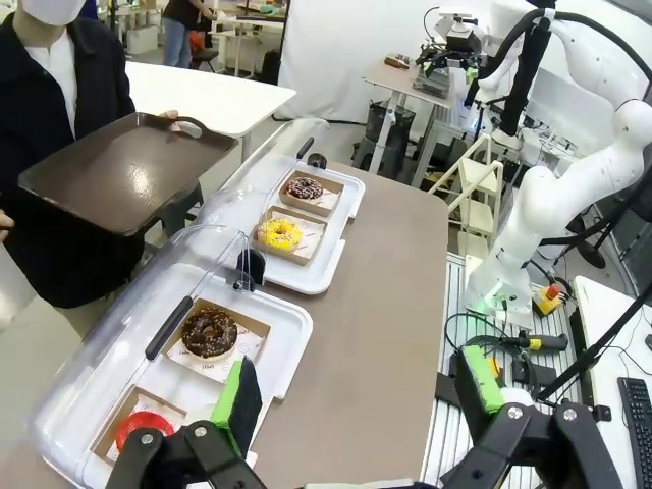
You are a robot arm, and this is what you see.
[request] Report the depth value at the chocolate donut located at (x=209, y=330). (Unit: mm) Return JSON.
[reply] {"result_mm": 581}
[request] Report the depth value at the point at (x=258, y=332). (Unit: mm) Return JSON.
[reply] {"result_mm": 614}
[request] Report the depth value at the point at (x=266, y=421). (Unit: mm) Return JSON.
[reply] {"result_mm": 519}
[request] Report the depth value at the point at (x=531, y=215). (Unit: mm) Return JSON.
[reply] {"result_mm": 794}
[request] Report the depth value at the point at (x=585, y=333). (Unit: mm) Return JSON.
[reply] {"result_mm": 913}
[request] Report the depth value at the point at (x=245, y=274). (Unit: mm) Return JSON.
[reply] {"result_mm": 637}
